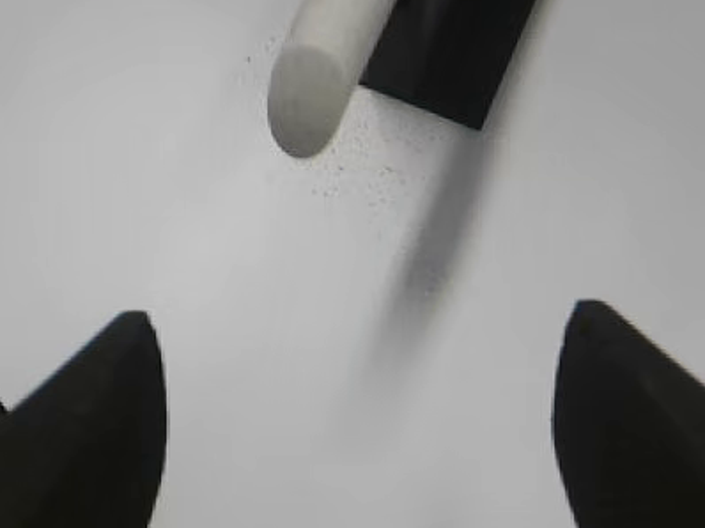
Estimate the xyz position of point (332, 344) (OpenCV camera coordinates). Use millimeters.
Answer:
(-7, 29, 323)

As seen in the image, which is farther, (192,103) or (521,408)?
(192,103)

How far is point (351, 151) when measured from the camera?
33.9 centimetres

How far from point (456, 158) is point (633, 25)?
0.307ft

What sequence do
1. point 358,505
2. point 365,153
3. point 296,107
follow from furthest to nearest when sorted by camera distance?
point 365,153
point 358,505
point 296,107

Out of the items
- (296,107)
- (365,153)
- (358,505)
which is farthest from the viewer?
(365,153)

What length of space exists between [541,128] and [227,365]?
5.96 inches

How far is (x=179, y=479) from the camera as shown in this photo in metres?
0.314

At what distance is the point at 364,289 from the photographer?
0.328 meters

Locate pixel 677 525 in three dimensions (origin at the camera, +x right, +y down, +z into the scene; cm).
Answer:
(3.0, 2.4, 8.3)

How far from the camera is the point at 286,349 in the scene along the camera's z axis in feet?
1.060

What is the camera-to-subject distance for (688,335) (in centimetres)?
32.2

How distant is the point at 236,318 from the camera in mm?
326

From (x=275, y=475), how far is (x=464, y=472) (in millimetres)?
67

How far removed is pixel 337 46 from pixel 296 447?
0.560ft

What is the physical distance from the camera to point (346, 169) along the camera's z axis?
33.8 cm

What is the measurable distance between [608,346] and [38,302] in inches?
10.56

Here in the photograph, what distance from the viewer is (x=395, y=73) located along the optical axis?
12.72 inches

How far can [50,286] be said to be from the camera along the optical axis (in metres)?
0.329

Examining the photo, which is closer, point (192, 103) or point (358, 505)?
point (358, 505)

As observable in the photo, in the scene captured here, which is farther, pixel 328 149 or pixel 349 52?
pixel 328 149

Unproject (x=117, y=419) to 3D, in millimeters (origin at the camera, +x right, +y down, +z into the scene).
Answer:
(-27, 18, 102)

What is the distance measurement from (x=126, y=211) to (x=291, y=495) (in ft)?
0.400
